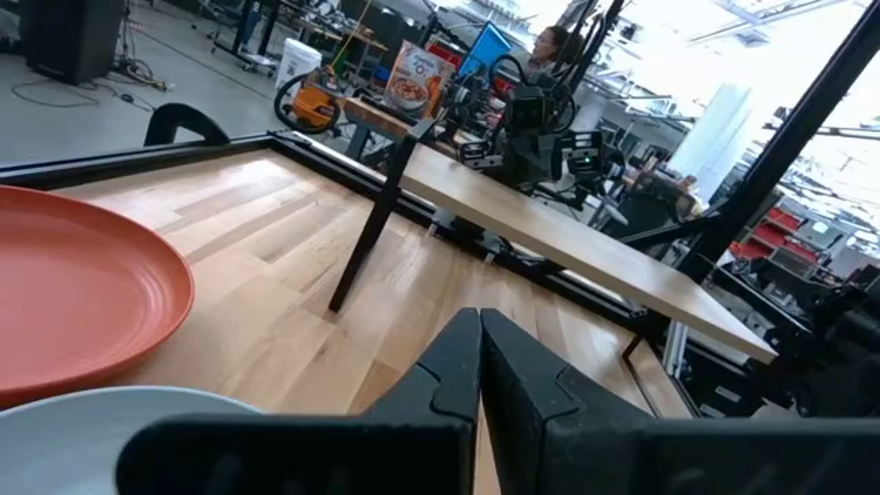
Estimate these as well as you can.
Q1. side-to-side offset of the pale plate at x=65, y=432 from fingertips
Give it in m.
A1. Roughly 0.186 metres to the left for the pale plate at x=65, y=432.

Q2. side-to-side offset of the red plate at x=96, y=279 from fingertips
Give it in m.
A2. Roughly 0.261 metres to the left for the red plate at x=96, y=279.

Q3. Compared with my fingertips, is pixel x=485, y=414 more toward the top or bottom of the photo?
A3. Pixel x=485, y=414 is closer to the bottom edge than the fingertips.

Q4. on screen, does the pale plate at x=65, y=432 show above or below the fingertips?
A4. In the image, the pale plate at x=65, y=432 is below the fingertips.

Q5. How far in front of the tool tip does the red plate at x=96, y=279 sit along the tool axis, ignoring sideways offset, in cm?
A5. 19.5 centimetres more.

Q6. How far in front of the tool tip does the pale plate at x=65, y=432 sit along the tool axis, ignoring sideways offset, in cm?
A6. I'd say 6.6 centimetres.

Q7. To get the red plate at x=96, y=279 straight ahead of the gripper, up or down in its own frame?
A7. To aim directly at the red plate at x=96, y=279, the end effector must shift, in its own frame, down.

